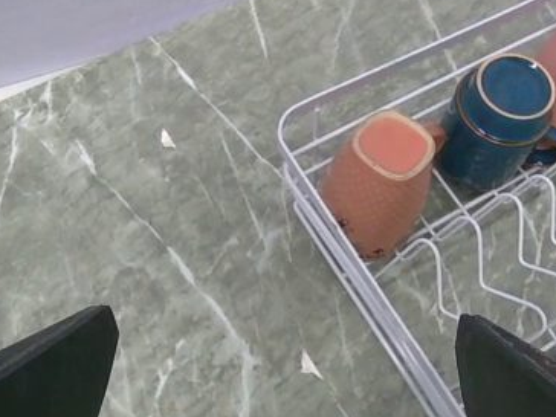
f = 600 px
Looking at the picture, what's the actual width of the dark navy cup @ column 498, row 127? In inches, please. about 2.9 inches
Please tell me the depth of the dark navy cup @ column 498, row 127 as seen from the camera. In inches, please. about 14.4 inches
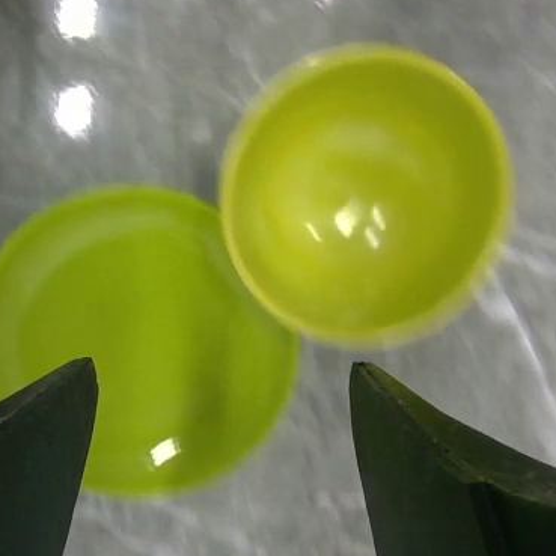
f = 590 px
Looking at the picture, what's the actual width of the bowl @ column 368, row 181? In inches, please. about 4.4 inches
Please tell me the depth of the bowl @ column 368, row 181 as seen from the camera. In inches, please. about 10.2 inches
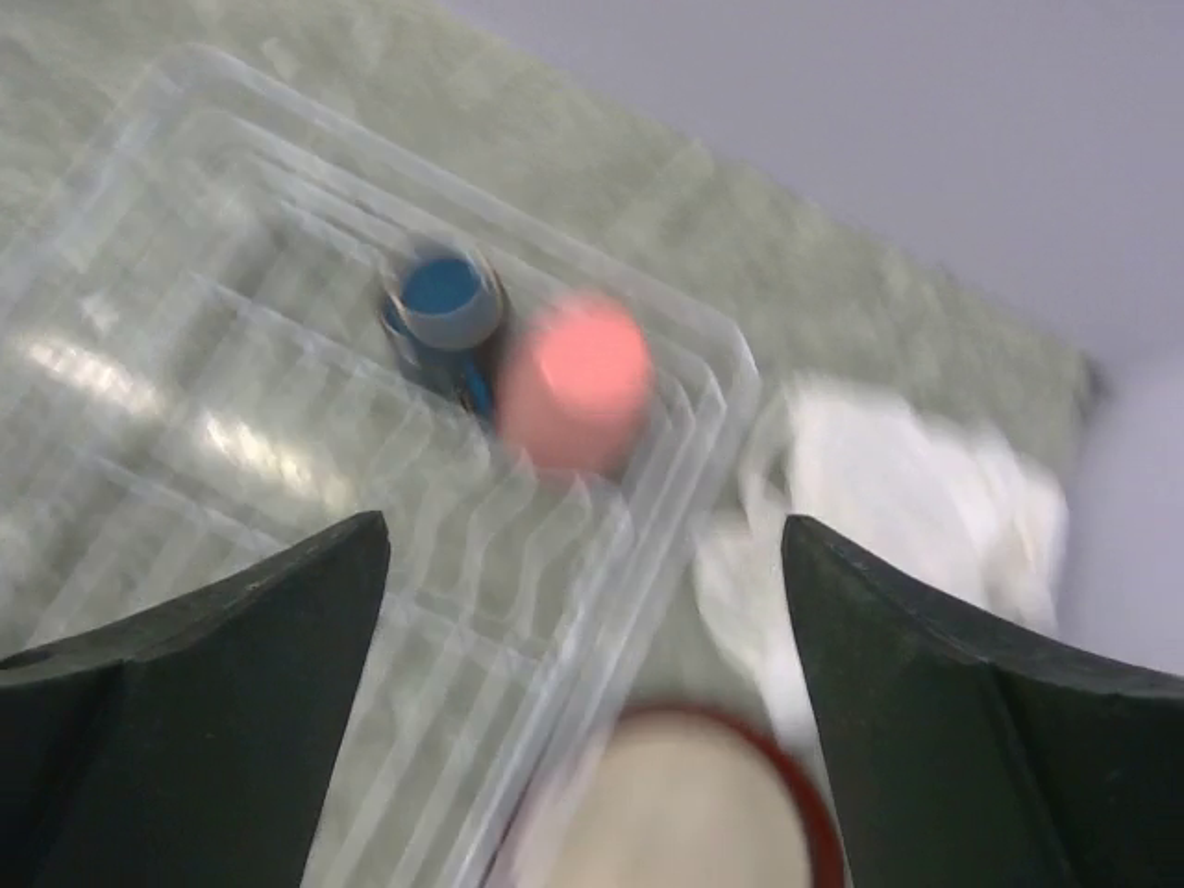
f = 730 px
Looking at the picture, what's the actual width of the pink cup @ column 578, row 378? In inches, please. about 2.7 inches
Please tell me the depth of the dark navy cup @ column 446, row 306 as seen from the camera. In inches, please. about 13.5 inches
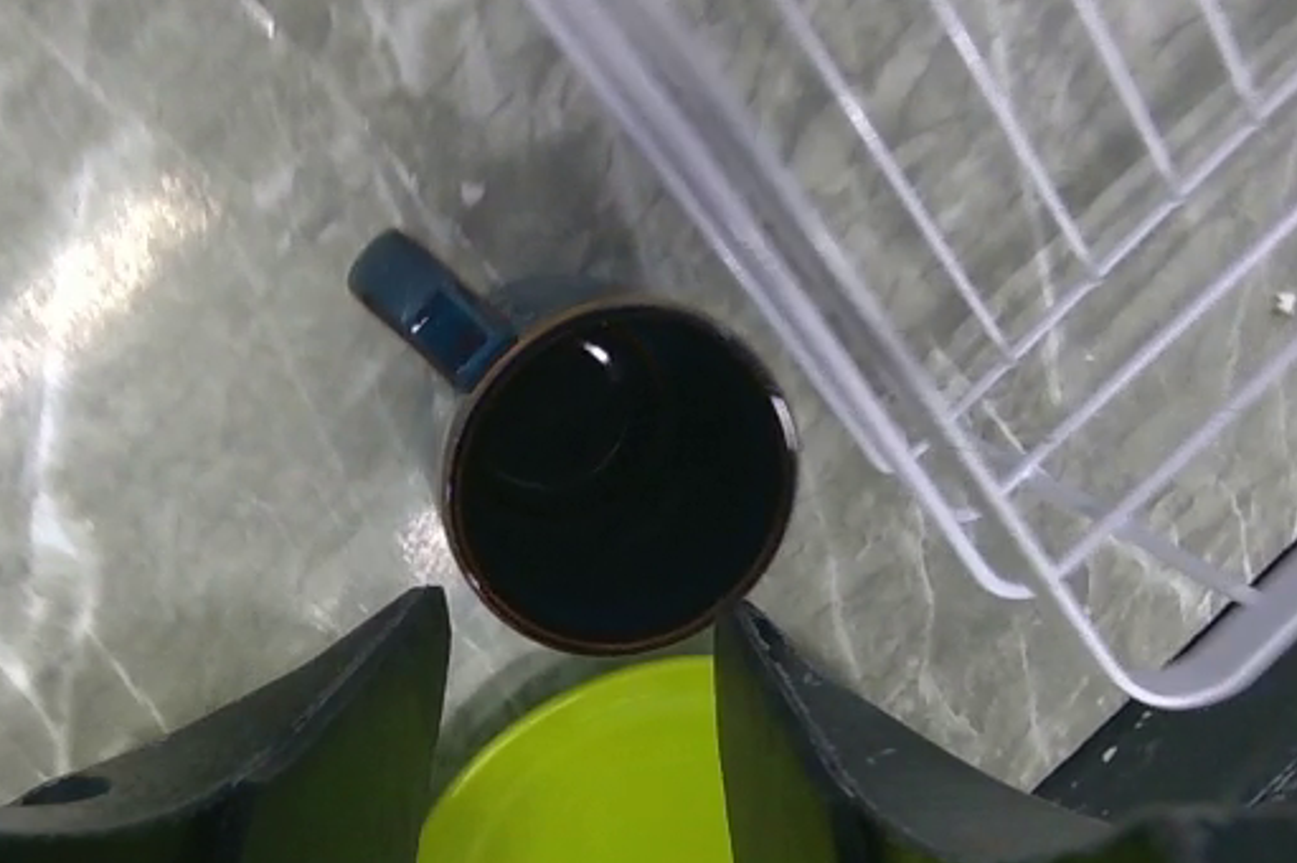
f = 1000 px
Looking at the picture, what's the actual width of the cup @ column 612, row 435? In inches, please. about 2.2 inches
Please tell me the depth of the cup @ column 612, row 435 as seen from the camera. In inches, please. about 9.4 inches
